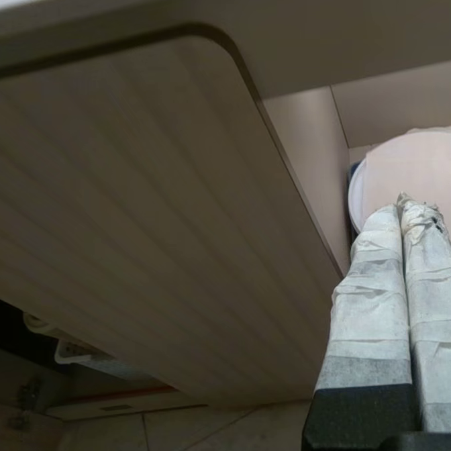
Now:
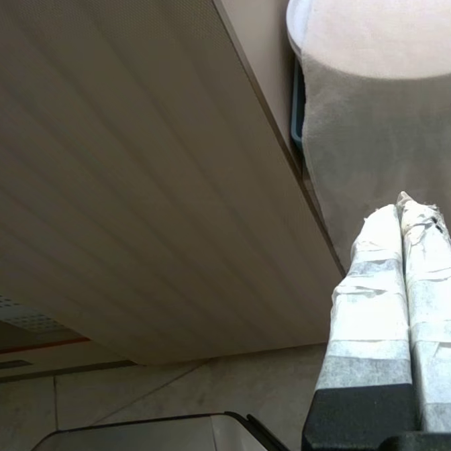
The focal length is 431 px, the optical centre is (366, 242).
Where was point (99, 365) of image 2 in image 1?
[179, 406]
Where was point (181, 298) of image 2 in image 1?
[262, 370]
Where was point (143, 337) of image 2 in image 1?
[226, 391]
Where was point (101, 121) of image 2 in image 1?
[249, 294]
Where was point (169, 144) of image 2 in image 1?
[285, 302]
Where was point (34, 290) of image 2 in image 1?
[164, 368]
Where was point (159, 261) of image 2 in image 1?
[256, 352]
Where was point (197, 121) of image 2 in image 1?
[306, 293]
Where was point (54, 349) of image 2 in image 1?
[149, 397]
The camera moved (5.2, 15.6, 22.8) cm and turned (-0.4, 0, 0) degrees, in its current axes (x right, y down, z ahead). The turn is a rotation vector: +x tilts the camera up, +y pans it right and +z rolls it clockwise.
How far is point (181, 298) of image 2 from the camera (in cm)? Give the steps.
Same point in image 1: (262, 370)
Lens distortion: small
Without the rotation = (262, 370) rotated by (0.4, 0, 0) degrees = (262, 367)
Parallax in x = 262 - 181 = 81 px
Pixels from centre = 262 - 366 = -104 px
Depth = (focal length * move right - pixels from centre * move ahead) / parallax = (431 * 5.2 - (-104) * 22.8) / 81 = (2241.2 - (-2371.2)) / 81 = 4612.4 / 81 = 56.9 cm
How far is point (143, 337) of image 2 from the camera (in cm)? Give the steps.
Same point in image 1: (226, 391)
Lens distortion: small
Without the rotation = (226, 391) rotated by (0.4, 0, 0) degrees = (226, 388)
Parallax in x = 226 - 143 = 83 px
Pixels from centre = 226 - 366 = -140 px
Depth = (focal length * move right - pixels from centre * move ahead) / parallax = (431 * 5.2 - (-140) * 22.8) / 83 = (2241.2 - (-3192)) / 83 = 5433.2 / 83 = 65.5 cm
